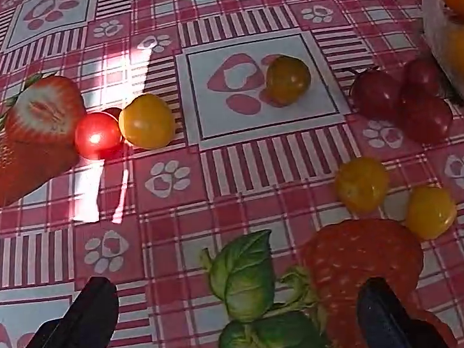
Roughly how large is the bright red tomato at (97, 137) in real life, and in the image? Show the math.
Actual size ≈ 2.2 cm
Opposite edges: (91, 112), (103, 160)
Size in the image = √((103 − 91)² + (160 − 112)²) = 49 px
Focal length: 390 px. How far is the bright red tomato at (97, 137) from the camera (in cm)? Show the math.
Distance = focal length × actual size / size in the image = 390 × 2.2 / 49 = 17.5 cm
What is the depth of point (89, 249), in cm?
15.1
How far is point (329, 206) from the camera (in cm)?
15.3
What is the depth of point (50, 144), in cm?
18.2
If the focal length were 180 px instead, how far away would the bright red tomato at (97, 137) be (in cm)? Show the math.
Distance = focal length × actual size / size in the image = 180 × 2.2 / 49 = 8.1 cm
